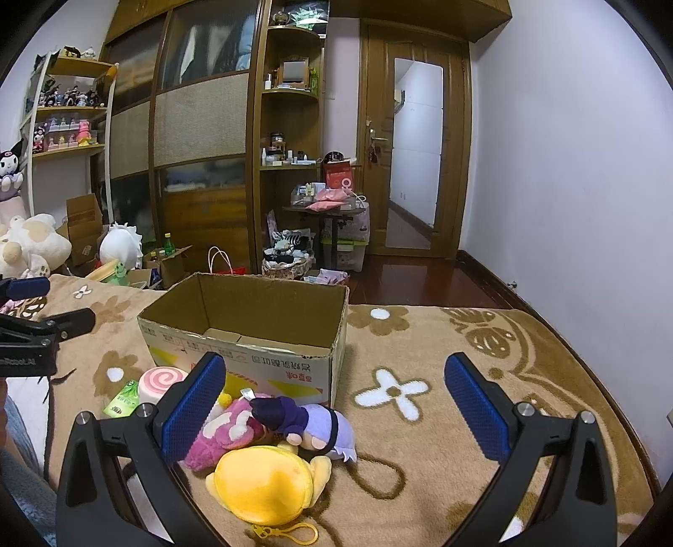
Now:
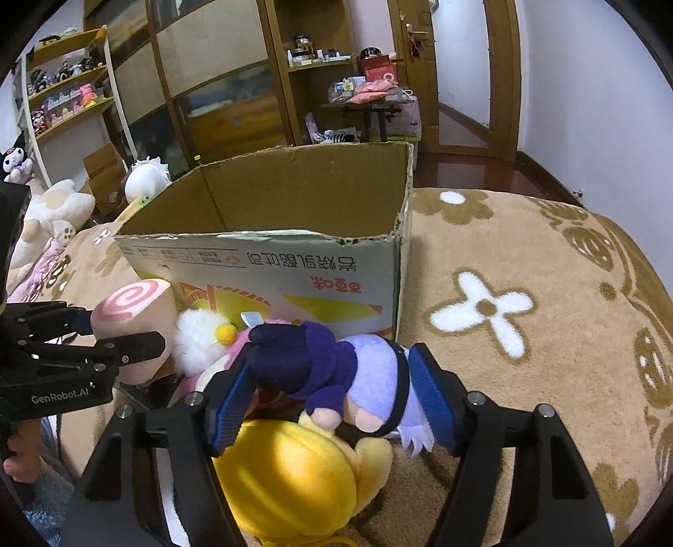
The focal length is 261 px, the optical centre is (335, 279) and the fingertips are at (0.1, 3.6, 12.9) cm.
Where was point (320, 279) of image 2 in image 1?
[291, 373]
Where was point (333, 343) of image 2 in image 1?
[295, 406]
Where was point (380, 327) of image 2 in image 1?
[321, 400]
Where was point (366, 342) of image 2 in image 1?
[313, 407]
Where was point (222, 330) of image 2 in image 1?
[223, 398]
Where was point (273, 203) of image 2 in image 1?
[249, 312]
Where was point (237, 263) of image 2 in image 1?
[243, 360]
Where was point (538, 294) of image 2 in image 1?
[433, 381]
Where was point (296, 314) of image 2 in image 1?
[273, 391]
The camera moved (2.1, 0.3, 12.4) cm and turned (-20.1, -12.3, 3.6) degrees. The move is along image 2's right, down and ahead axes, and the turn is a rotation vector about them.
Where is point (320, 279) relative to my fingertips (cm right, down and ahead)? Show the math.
Match in image 1: (291, 373)
Lens distortion: too large to triangulate
Estimated depth ~ 12.9 cm
Right of the camera = (x - centre x) * depth / focal length = (320 - 335) * 12.9 / 261 = -0.7 cm
Down from the camera = (y - centre y) * depth / focal length = (279 - 279) * 12.9 / 261 = 0.0 cm
From the fingertips = (right, down, depth) - fingertips = (-0.7, 0.0, 12.9) - (0.1, 3.6, 12.9) = (-0.8, -3.6, 0.0) cm
If I closed now, would that point be between the fingertips? no
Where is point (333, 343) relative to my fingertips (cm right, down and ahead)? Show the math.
Match in image 1: (295, 406)
Lens distortion: too large to triangulate
Estimated depth ~ 11.6 cm
Right of the camera = (x - centre x) * depth / focal length = (333 - 335) * 11.6 / 261 = -0.1 cm
Down from the camera = (y - centre y) * depth / focal length = (343 - 279) * 11.6 / 261 = 2.8 cm
From the fingertips = (right, down, depth) - fingertips = (-0.1, 2.8, 11.6) - (0.1, 3.6, 12.9) = (-0.2, -0.8, -1.3) cm
If I closed now, would that point be between the fingertips? maybe
